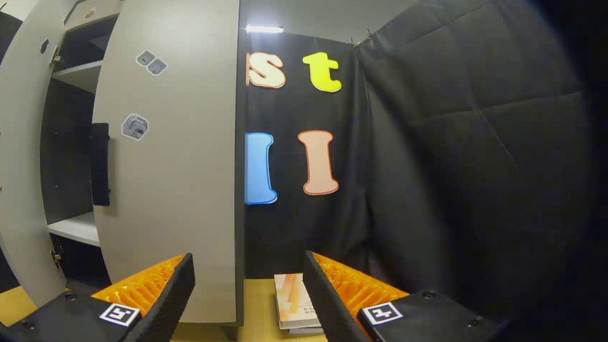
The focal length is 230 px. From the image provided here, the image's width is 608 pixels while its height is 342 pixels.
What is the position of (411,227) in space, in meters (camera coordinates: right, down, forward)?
(0.455, 0.257, 0.834)

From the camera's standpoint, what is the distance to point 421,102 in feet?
2.585

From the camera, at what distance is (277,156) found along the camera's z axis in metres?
0.949

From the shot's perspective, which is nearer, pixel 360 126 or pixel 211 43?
pixel 211 43

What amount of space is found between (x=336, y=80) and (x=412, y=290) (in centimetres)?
118.1

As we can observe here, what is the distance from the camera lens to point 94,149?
24.1cm

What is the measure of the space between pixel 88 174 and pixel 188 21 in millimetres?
639

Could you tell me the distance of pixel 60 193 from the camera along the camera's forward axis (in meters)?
0.338

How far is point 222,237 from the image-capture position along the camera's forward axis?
0.357 m

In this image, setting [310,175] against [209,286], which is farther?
[310,175]

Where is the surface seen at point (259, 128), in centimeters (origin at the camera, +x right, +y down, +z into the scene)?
(-18.3, -20.6, 93.0)

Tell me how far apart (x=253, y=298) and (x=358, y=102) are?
3.643 ft

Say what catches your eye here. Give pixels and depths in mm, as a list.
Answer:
- cabinet (75, 77): 311 mm
- book (294, 311): 503 mm

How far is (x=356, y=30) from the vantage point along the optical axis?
46.37 inches

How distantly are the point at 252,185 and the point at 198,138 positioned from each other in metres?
0.509

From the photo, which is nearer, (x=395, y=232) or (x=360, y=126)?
(x=395, y=232)

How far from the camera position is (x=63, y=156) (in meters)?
0.354

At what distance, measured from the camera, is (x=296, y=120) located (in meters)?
0.997
